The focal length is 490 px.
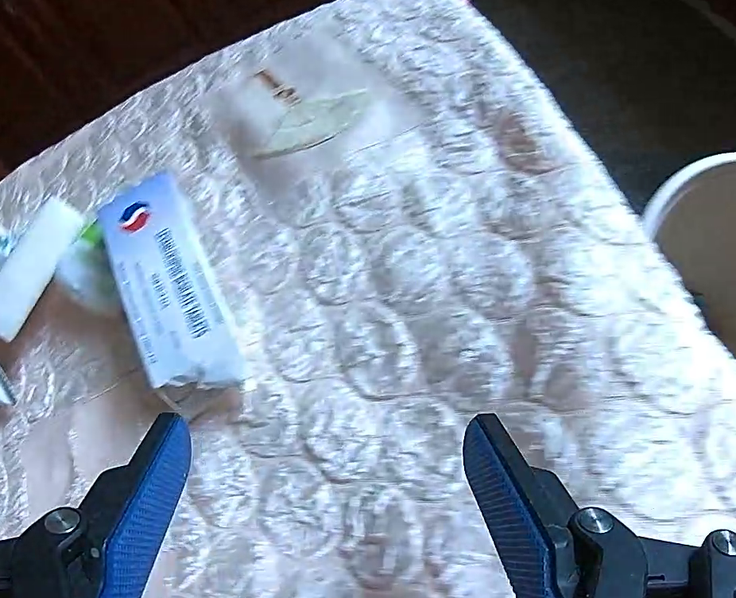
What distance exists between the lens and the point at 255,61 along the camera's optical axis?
311mm

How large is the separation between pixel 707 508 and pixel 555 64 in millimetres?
1095

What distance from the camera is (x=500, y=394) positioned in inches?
6.18

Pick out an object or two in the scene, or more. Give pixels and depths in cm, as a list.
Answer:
- flat beige scrap (307,115): 26.3 cm
- white block (29,274): 22.6 cm
- white box (172,282): 20.3 cm
- worktop (435,290): 19.1 cm

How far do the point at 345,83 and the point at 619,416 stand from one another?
230mm

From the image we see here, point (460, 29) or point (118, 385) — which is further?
point (460, 29)

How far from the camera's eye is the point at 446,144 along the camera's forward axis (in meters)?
0.225

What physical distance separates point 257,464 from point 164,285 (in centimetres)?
8.8

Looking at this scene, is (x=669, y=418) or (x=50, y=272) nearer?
(x=669, y=418)

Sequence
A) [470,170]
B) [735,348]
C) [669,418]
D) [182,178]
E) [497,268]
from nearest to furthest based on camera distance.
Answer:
[669,418], [497,268], [470,170], [182,178], [735,348]

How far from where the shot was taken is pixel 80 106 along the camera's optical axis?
1.142m

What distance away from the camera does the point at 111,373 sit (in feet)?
0.718

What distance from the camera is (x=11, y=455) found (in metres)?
0.213

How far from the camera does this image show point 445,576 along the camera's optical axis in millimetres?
121

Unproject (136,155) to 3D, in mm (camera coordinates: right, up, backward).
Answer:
(-158, 100, -302)

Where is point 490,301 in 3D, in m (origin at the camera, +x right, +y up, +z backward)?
(0.045, -0.001, -0.177)

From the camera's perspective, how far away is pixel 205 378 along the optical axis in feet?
0.603

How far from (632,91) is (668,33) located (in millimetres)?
287
